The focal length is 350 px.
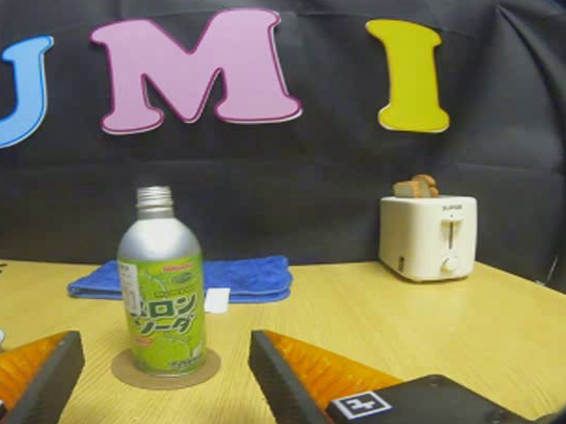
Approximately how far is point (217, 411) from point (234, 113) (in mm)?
509

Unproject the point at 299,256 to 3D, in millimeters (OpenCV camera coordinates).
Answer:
(35, 95, 638)

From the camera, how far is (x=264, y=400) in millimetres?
224

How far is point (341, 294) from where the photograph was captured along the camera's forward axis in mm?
468

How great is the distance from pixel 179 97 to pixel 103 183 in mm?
237

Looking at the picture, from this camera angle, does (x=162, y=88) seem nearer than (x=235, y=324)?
No

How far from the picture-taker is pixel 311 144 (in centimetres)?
58.7

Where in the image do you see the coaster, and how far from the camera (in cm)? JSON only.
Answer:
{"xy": [167, 382], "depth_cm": 23.7}

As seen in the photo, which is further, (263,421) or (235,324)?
(235,324)

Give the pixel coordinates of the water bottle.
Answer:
(161, 291)

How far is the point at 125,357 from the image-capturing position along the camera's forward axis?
26.7 centimetres

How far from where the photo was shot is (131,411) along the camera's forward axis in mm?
190

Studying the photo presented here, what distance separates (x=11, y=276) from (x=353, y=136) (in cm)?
74.9

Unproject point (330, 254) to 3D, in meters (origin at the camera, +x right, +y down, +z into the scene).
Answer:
(0.095, 0.091, 0.642)

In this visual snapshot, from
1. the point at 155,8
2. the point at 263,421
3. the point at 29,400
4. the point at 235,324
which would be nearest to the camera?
the point at 29,400

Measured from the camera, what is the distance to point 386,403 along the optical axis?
80mm

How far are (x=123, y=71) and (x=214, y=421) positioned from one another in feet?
2.027

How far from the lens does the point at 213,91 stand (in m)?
0.545

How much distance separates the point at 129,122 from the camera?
0.540 m
